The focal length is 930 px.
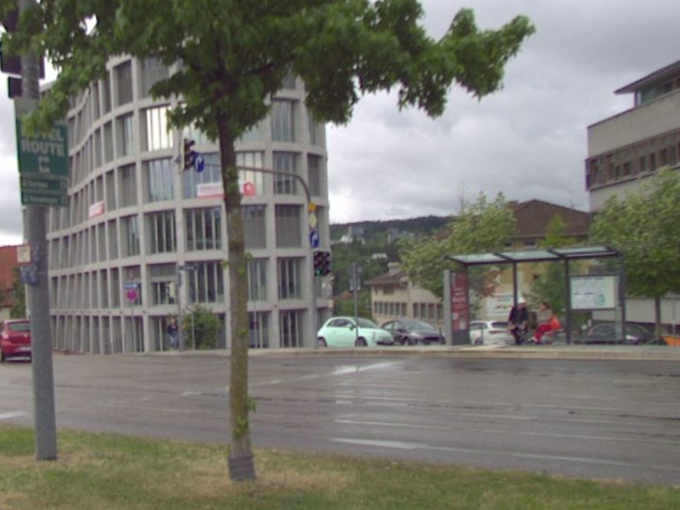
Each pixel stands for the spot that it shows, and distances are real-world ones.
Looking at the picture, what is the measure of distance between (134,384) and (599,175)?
1742 inches

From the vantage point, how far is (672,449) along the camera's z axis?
11328 mm

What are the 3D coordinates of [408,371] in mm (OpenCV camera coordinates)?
(1693, 2964, 25302)

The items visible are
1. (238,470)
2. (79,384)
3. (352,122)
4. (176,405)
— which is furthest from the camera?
(79,384)

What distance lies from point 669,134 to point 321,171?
2474 cm

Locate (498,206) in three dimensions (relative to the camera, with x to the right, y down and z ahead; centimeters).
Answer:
(547, -164, 3605)

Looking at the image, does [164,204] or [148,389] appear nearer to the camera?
[148,389]

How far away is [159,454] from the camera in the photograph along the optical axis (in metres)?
9.70

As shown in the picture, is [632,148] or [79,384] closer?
[79,384]

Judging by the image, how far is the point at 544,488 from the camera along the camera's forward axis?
801 cm

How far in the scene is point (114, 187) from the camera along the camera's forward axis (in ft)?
224

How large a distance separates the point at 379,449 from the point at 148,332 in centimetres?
5583

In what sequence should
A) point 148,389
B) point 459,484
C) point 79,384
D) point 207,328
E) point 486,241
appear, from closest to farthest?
point 459,484, point 148,389, point 79,384, point 486,241, point 207,328

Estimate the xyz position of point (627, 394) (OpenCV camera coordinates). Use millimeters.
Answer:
(5048, 2511, 18450)

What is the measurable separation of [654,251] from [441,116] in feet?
89.5

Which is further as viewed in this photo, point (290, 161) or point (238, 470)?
point (290, 161)

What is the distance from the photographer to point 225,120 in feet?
25.9

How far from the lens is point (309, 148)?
6844 centimetres

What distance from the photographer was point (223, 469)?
8.78 metres

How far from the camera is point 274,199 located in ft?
215

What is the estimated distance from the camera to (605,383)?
21.0 m

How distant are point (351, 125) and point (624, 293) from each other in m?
21.0

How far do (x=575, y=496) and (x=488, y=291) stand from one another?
96.5ft
